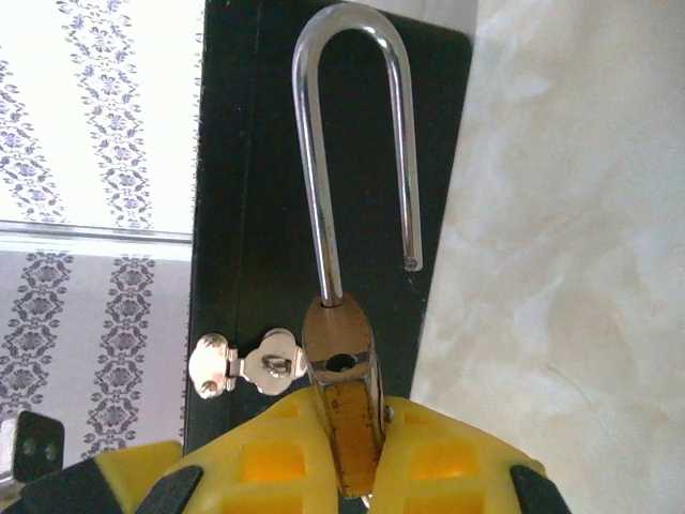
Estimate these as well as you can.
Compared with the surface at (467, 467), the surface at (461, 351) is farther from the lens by 6.8 cm.
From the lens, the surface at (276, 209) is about 13.2 cm away.
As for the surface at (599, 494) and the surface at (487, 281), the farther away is the surface at (487, 281).
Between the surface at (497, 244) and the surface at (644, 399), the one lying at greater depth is the surface at (497, 244).
